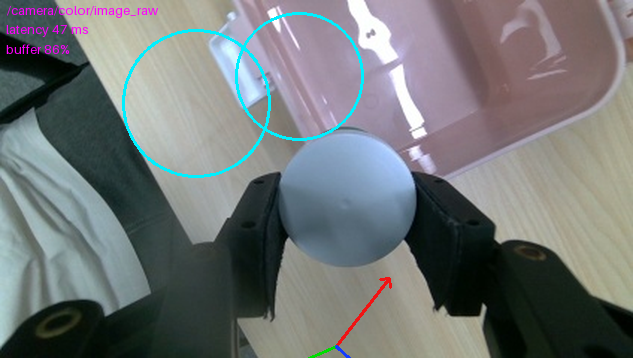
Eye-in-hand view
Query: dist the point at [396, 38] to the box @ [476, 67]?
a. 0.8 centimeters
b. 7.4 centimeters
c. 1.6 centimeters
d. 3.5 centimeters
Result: b
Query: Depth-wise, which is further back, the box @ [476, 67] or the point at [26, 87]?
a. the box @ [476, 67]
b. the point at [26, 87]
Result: b
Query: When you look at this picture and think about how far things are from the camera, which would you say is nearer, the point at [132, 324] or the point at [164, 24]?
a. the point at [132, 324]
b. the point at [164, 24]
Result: a
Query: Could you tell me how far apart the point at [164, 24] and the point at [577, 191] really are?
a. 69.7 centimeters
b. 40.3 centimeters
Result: b
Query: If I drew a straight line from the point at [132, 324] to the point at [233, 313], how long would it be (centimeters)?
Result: 2.2 centimeters
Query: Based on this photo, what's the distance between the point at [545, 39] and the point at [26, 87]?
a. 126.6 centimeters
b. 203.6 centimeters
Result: a
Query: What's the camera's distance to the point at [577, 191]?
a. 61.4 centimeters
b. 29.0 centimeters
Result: b
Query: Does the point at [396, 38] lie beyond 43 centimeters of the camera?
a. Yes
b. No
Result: b
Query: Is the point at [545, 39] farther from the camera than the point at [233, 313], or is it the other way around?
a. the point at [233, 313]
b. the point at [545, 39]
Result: b
